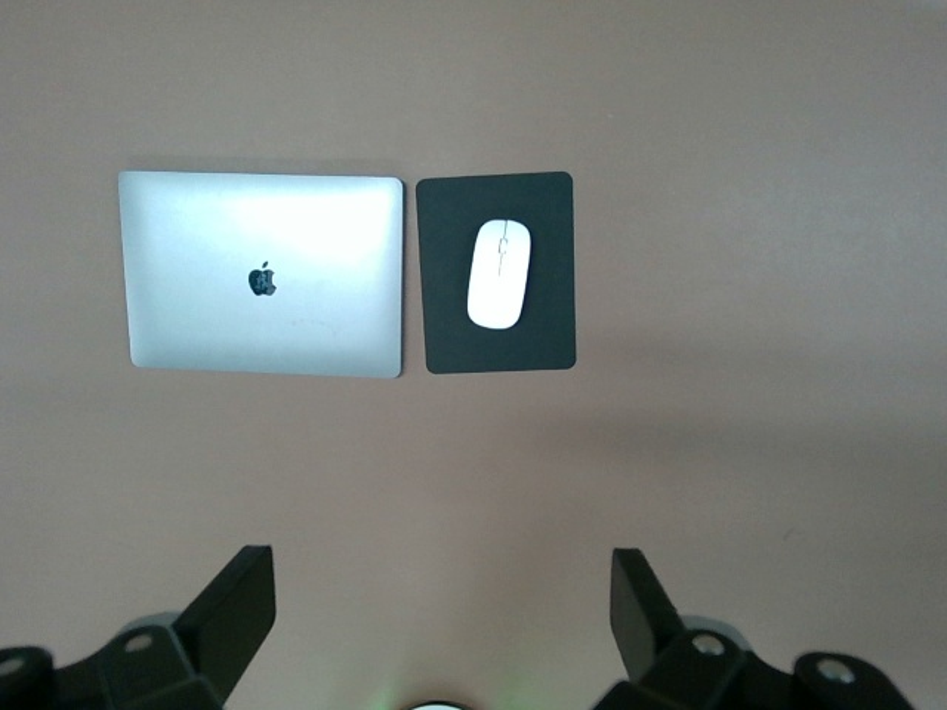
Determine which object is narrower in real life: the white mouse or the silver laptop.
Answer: white mouse
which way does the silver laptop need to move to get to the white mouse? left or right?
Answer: right
